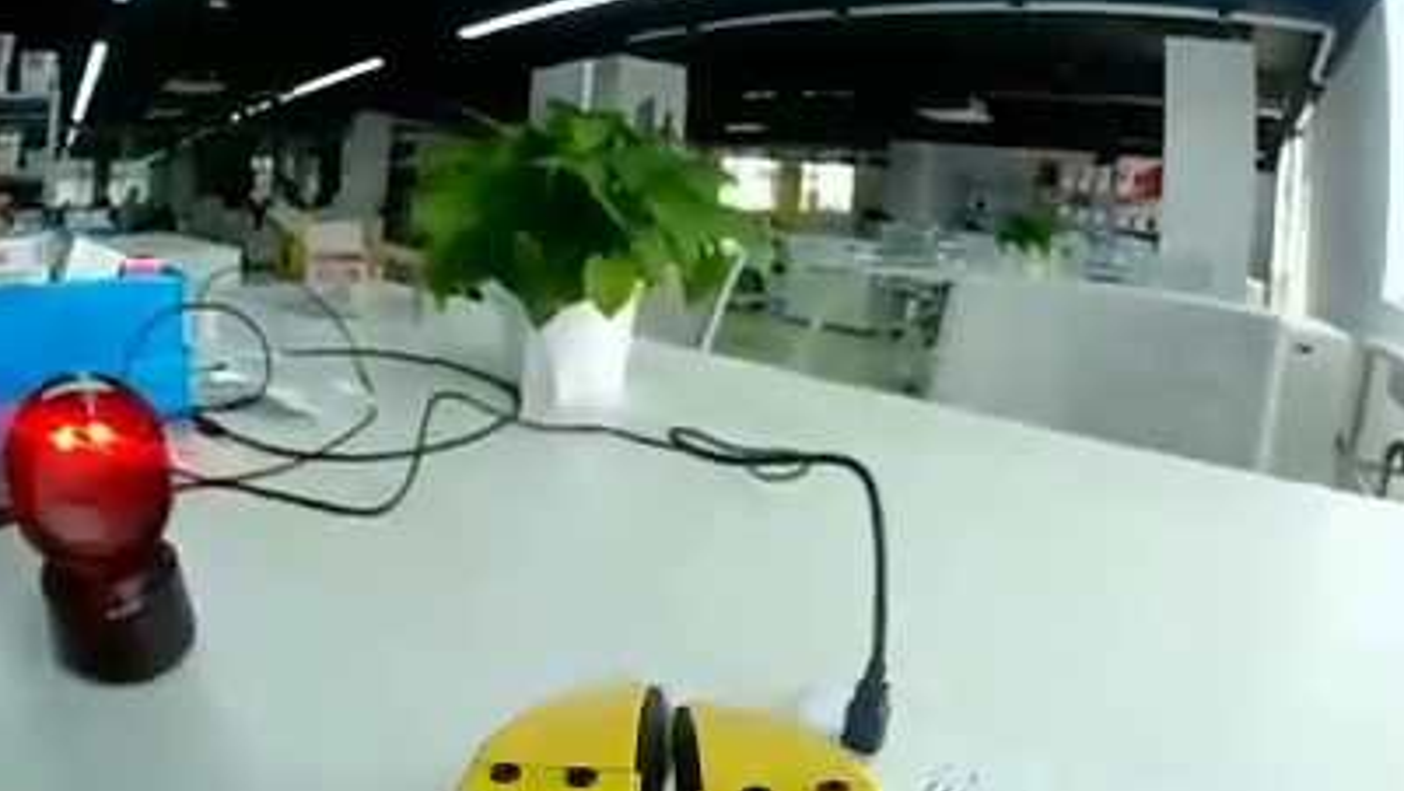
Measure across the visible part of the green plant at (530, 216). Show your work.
Actual span ≈ 30.0 cm
Opposite edges: (414, 234), (722, 188)
Span in the image = sqrt((722 - 414)^2 + (234 - 188)^2) = 311 px
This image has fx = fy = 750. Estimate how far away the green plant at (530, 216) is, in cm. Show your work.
Depth = focal length * actual span / span in the image = 750 * 30.0 / 311 = 72.3 cm
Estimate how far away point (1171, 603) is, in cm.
37.3
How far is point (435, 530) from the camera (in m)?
0.452
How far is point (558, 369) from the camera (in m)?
0.740
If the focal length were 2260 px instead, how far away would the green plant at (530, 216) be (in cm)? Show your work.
Depth = focal length * actual span / span in the image = 2260 * 30.0 / 311 = 218.0 cm
